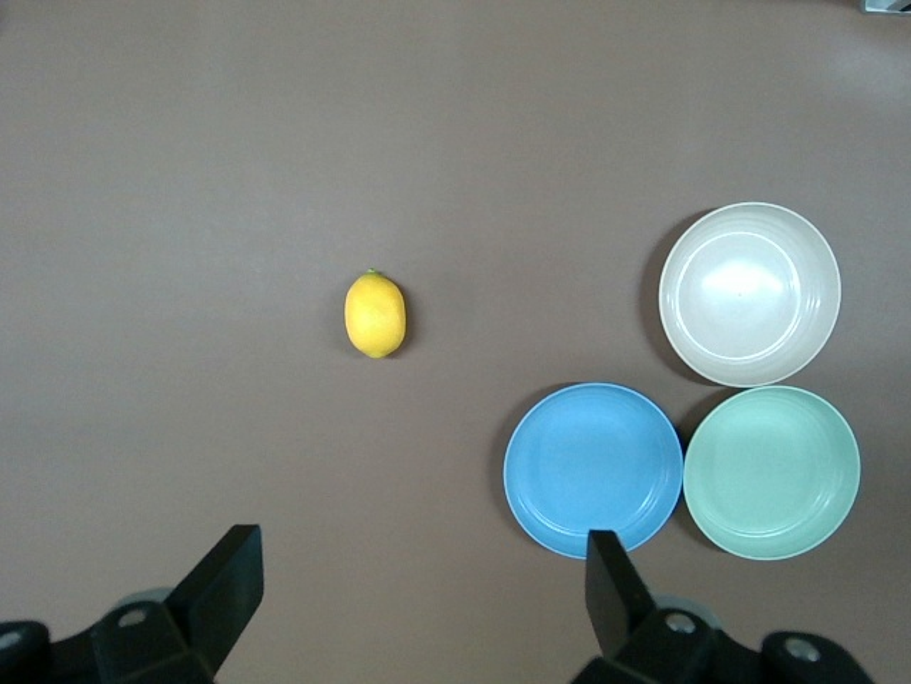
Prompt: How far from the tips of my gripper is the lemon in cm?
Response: 40.7 cm

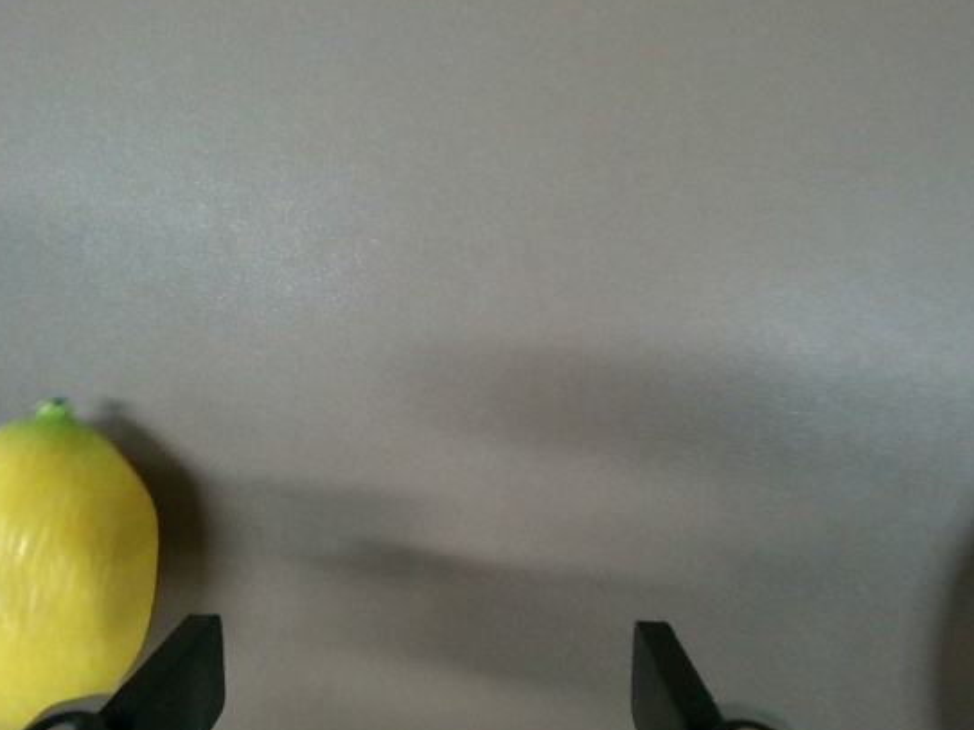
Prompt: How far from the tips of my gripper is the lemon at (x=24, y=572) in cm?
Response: 10.4 cm

